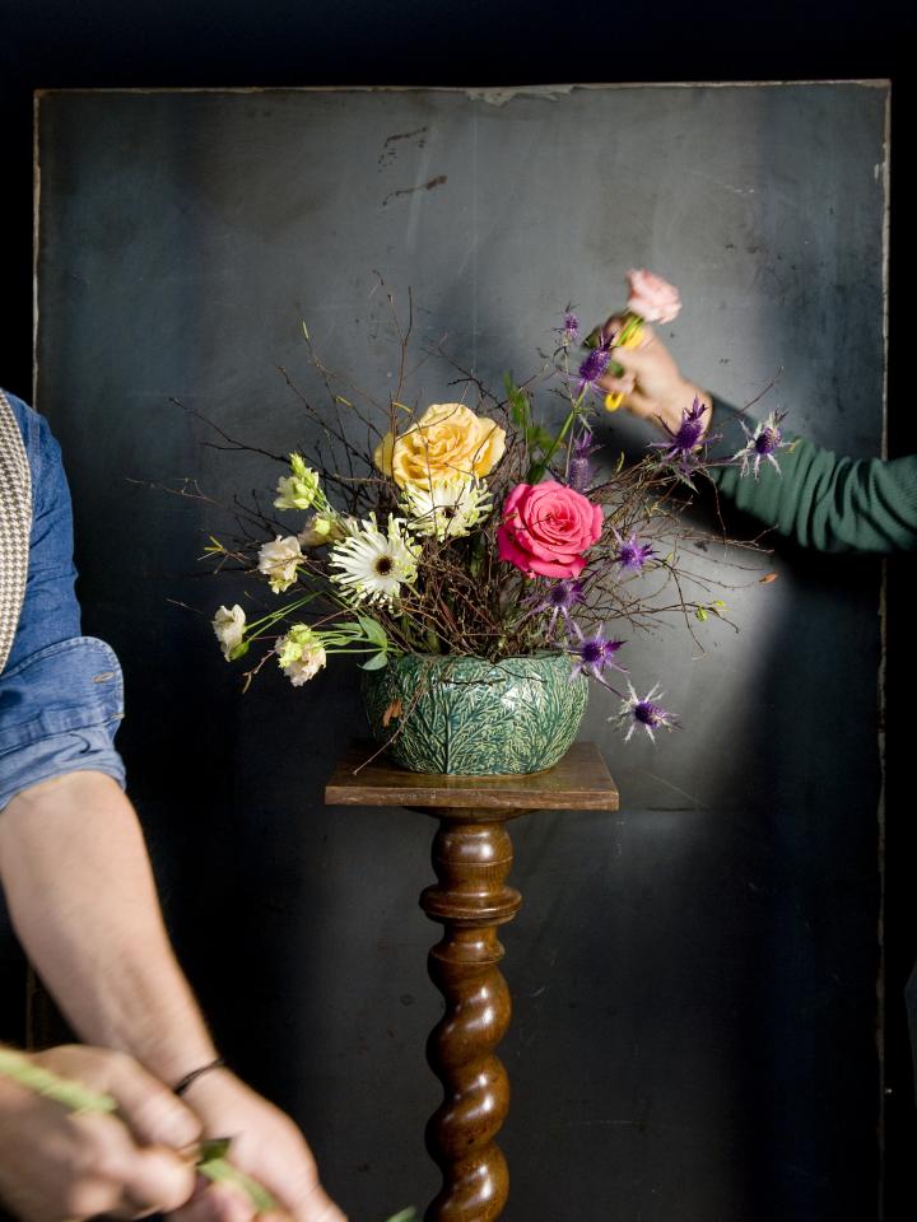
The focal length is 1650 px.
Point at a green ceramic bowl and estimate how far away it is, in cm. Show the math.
Pixel: (475, 712)
Edges: (366, 709), (582, 712)
Size in the image = √((582 − 366)² + (712 − 709)²) = 216 px
Physical size ≈ 20.4 cm
Distance = focal length × physical size / size in the image = 1650 × 20.4 / 216 = 155.8 cm
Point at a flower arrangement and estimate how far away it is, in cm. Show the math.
Pixel: (482, 521)
Edges: (222, 567), (772, 460)
Size in the image = √((772 − 222)² + (567 − 460)²) = 560 px
Physical size ≈ 54.0 cm
Distance = focal length × physical size / size in the image = 1650 × 54.0 / 560 = 159.1 cm
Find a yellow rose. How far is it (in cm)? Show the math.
Pixel: (441, 447)
Edges: (375, 461), (504, 433)
Size in the image = √((504 − 375)² + (461 − 433)²) = 132 px
Physical size ≈ 12.3 cm
Distance = focal length × physical size / size in the image = 1650 × 12.3 / 132 = 153.8 cm
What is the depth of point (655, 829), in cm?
191.0
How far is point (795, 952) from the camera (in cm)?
190.4
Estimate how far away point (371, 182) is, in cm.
190.0
